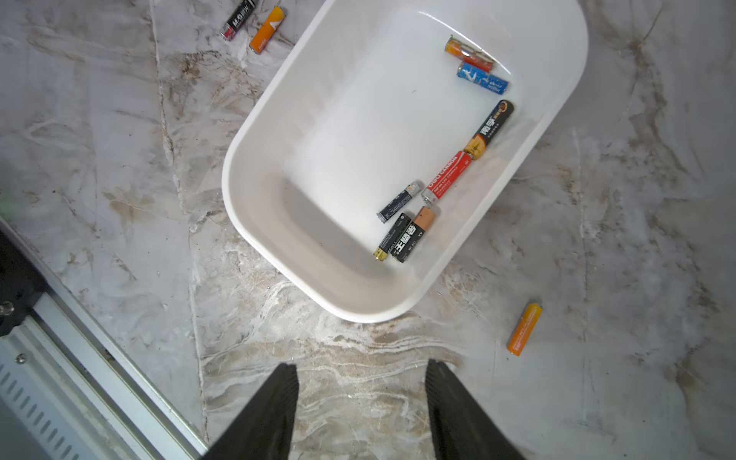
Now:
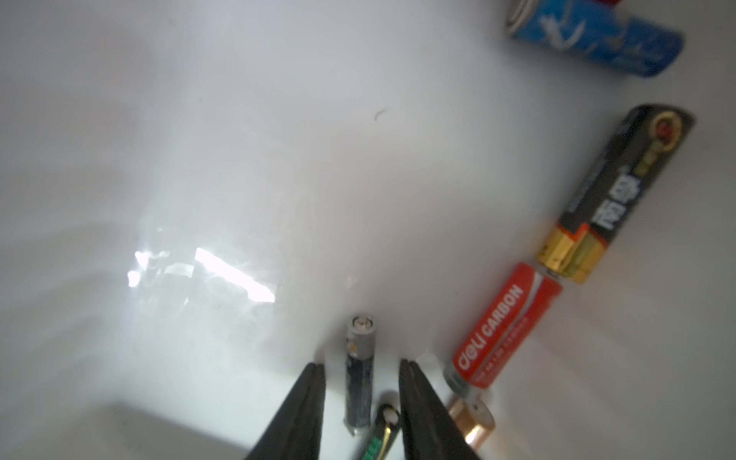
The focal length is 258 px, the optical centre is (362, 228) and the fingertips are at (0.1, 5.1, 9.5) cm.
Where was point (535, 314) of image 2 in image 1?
[460, 166]
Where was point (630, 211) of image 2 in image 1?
[493, 130]
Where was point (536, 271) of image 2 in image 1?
[463, 151]
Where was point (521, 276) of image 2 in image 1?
[458, 153]
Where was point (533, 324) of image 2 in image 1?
[461, 171]
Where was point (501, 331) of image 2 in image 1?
[446, 171]
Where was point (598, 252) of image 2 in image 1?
[482, 143]
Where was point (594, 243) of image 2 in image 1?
[481, 140]
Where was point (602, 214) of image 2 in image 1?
[483, 130]
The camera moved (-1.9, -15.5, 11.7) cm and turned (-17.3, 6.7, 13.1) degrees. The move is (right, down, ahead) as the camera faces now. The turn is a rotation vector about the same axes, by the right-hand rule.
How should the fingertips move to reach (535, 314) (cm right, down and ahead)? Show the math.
Match in image 1: (460, 166)
Lens distortion: small
Without the rotation = (460, 166) rotated by (17.3, -6.7, -13.1) degrees = (411, 58)
Disparity in y = 58 − 314 = -256 px
Pixels from centre = 58 − 228 = -170 px
Depth = (focal length × move down − pixels from centre × move ahead) ÷ disparity = (258 × (-15.5) − (-170) × 11.7) ÷ (-256) = (-3999 − (-1989)) ÷ (-256) = -2010 ÷ (-256) = 7.9 cm
Right of the camera ≈ 5.3 cm
Down from the camera ≈ 2.4 cm
Offset = (right, down, depth) − fingertips = (5.3, 2.4, 7.9) − (0.1, 5.1, 9.5) = (5.2, -2.7, -1.6) cm
Between the fingers? no
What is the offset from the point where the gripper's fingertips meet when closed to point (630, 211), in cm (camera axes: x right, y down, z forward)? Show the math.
Match in image 1: (493, 130)
Lens distortion: small, but non-square pixels can throw off triangulation
Estimated depth ≈ 7.6 cm
Right of the camera = (x − centre x) × depth ÷ focal length = (630 − 362) × 7.6 ÷ 258 = 7.9 cm
Down from the camera = (y − centre y) × depth ÷ focal length = (211 − 228) × 7.6 ÷ 258 = -0.5 cm
Offset = (right, down, depth) − fingertips = (7.9, -0.5, 7.6) − (0.1, 5.1, 9.5) = (7.8, -5.6, -1.9) cm
Between the fingers? no
